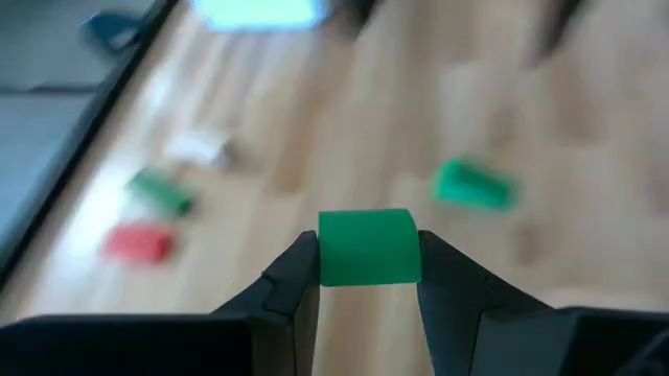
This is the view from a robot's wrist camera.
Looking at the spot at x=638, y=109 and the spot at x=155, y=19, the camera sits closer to the spot at x=638, y=109.
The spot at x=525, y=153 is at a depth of 30.6cm.
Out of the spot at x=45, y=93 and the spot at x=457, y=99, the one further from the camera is the spot at x=45, y=93.
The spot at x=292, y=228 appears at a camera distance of 31.1cm.
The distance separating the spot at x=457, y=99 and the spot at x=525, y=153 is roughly 8.7cm.
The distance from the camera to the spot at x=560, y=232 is 26.8cm.
